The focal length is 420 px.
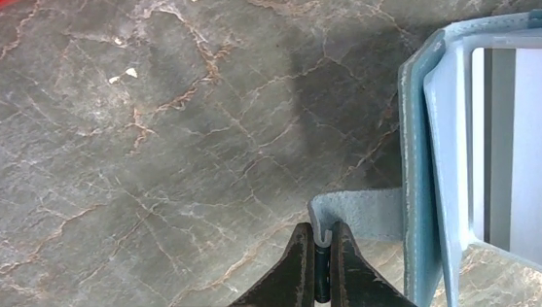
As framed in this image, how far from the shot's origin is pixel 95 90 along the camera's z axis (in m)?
0.145

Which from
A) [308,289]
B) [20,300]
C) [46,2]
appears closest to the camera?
[308,289]

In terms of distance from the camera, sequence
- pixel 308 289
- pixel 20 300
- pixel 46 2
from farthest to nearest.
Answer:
pixel 20 300 > pixel 46 2 > pixel 308 289

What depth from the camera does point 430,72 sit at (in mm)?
112

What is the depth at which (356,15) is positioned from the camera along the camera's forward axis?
150 mm

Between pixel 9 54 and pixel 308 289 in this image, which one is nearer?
pixel 308 289

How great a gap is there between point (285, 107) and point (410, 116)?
0.059m

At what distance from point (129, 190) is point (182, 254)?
0.106 ft

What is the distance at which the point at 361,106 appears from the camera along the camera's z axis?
161mm

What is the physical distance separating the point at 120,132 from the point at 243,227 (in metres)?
0.057

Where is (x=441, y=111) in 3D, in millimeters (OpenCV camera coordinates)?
(48, -12, 113)

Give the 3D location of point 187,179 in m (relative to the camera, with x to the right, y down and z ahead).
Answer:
(-0.030, 0.010, 0.159)

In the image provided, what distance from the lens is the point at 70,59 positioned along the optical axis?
0.141m

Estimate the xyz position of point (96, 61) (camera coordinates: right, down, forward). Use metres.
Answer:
(-0.054, -0.029, 0.142)

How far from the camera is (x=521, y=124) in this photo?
13.8cm

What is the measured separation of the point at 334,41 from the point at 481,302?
15.9cm

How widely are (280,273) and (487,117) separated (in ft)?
0.326

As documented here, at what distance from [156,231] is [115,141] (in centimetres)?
3.7

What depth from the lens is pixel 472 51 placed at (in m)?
0.145

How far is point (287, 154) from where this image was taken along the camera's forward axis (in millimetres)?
163

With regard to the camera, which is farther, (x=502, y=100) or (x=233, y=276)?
(x=233, y=276)

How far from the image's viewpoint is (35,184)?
0.152 m
